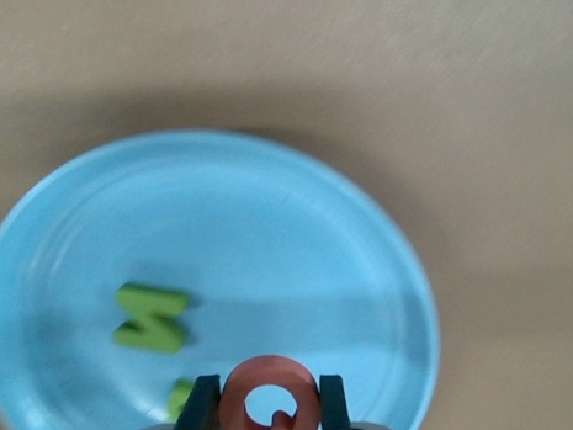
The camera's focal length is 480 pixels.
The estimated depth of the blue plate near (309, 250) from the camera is 209 mm.
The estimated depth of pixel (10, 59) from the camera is 197 mm.
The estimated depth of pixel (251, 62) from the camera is 193 mm.
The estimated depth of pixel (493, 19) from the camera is 183 mm.
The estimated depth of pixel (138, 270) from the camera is 216 mm.
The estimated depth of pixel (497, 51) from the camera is 186 mm.
